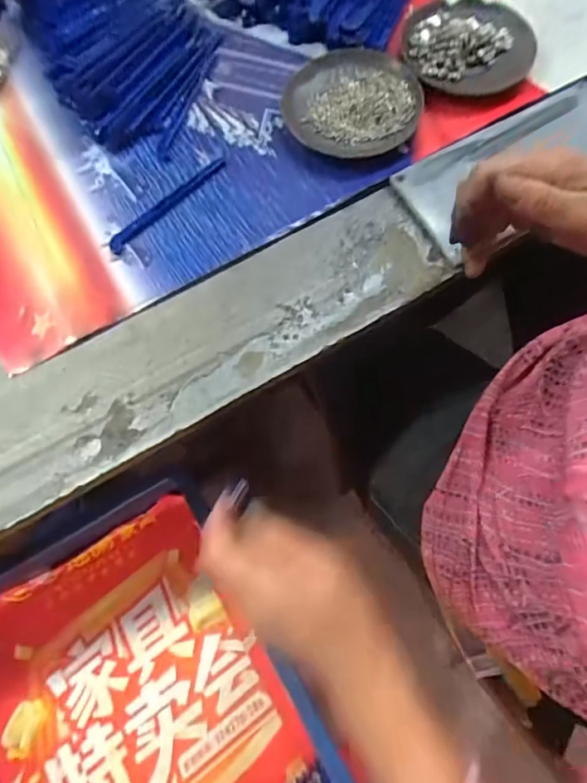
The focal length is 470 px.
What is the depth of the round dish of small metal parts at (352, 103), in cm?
40.4
